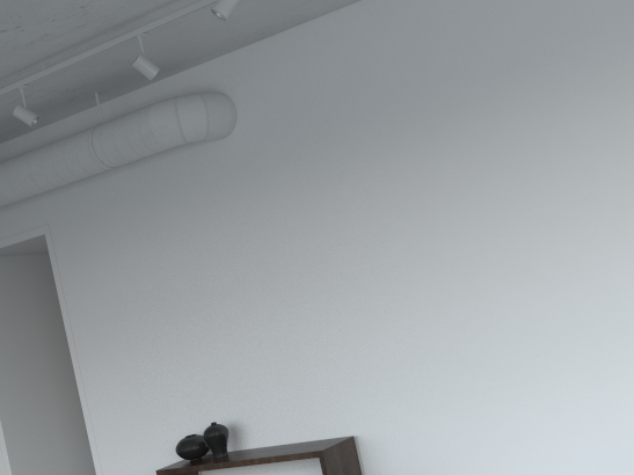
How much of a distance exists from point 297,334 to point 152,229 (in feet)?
4.52

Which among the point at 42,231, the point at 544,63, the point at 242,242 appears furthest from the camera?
the point at 42,231

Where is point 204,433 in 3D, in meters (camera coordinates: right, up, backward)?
(-0.75, -1.31, -6.80)

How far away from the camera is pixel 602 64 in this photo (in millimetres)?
5532

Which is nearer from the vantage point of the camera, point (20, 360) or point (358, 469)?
point (358, 469)

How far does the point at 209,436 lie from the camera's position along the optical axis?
22.2ft

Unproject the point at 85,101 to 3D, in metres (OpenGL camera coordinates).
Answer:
(-1.64, 0.96, -7.27)

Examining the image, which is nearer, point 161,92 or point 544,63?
point 544,63

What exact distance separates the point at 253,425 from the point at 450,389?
151 centimetres

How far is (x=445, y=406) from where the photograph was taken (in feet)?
20.2

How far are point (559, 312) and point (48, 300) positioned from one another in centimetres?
493

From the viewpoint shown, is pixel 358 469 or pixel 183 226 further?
pixel 183 226

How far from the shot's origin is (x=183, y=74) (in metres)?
7.04

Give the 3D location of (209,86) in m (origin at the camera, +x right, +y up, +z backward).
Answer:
(-0.72, 1.01, -6.93)

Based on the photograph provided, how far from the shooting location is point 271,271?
22.2ft

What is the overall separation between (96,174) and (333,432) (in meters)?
2.60

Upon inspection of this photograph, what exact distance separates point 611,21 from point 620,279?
138cm

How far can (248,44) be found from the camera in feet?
22.0

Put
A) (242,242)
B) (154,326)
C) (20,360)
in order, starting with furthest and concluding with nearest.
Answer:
(20,360)
(154,326)
(242,242)

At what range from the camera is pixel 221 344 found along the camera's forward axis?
7026 mm

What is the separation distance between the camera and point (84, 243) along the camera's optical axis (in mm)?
7645

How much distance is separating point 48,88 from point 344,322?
2451 millimetres

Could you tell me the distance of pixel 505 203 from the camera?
5872 millimetres
